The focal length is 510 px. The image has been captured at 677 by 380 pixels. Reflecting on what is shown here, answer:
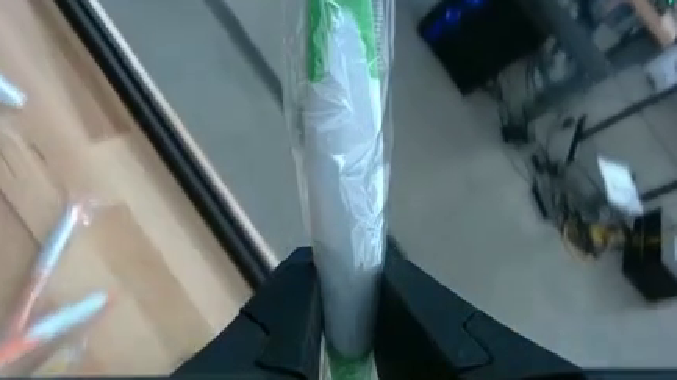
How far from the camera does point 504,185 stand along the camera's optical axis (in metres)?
2.61

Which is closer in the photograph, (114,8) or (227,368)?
(227,368)

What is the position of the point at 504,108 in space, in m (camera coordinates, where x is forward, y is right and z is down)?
(2.947, 0.932, -0.461)

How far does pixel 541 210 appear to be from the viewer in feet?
8.97

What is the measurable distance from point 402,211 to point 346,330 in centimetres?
197.3

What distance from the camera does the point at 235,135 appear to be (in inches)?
67.03

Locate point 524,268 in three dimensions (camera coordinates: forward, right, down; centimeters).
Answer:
(239.9, 84.9, 35.8)

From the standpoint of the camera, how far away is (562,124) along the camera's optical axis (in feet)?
10.37

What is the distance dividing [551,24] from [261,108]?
1504mm

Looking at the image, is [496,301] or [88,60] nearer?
[88,60]

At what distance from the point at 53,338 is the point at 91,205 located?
0.11 m

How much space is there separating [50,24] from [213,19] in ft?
5.02

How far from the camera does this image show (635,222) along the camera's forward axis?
3014mm

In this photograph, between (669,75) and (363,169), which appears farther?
(669,75)

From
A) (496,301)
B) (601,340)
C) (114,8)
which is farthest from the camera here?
(601,340)

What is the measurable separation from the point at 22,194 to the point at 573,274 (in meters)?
2.71

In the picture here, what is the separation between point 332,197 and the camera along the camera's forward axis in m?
0.09

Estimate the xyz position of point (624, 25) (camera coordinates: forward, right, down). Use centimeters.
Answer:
(266.6, 145.1, -83.6)

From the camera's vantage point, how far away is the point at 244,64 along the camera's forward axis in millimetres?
1871

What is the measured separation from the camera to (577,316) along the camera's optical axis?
2.49 metres

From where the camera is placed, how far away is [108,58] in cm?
44.3

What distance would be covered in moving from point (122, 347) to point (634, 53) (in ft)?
9.52

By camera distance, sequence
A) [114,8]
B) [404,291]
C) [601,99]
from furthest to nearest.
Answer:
[601,99] → [114,8] → [404,291]
